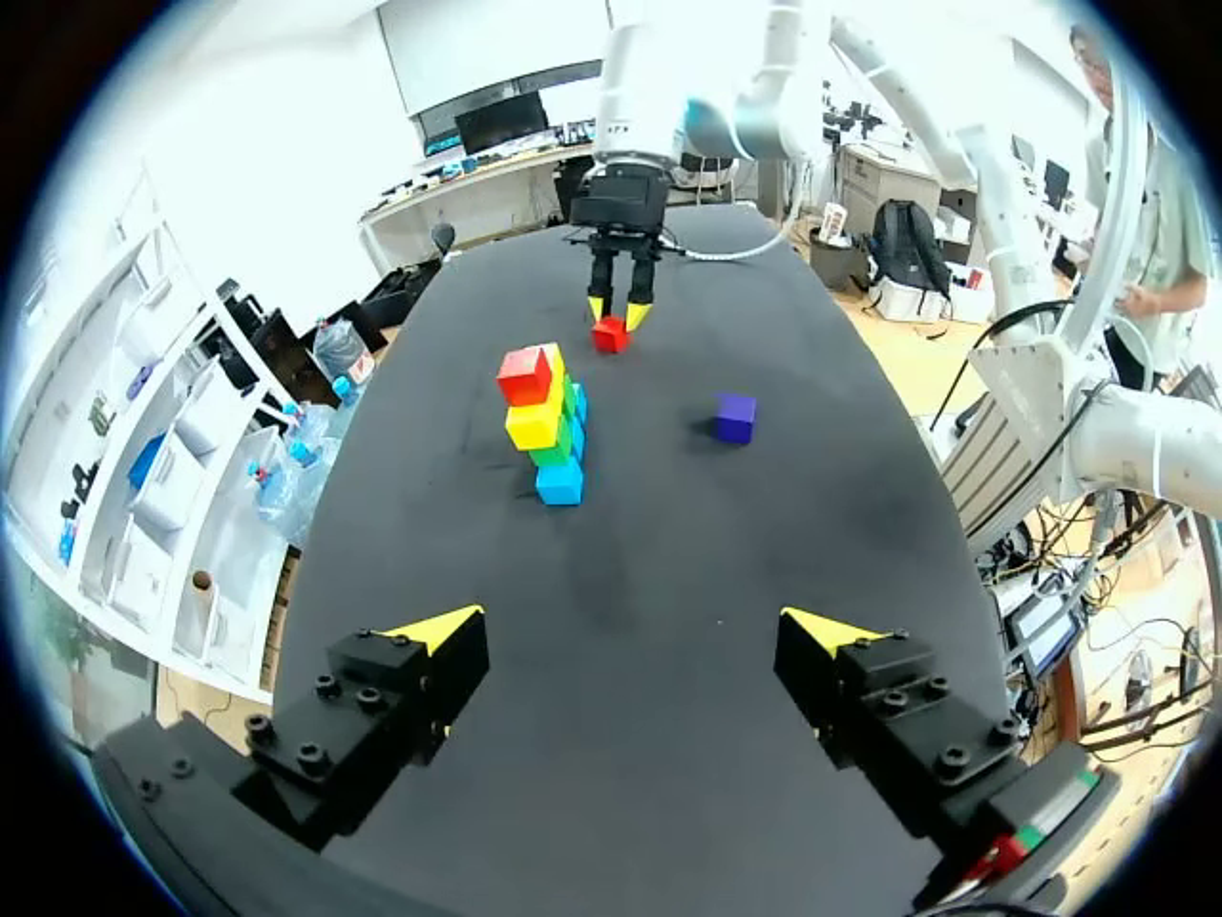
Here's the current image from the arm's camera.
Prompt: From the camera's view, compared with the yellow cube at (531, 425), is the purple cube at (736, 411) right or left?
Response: right

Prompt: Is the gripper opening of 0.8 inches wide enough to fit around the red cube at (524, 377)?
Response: No

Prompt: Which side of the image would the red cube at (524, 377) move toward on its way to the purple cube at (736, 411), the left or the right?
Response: right

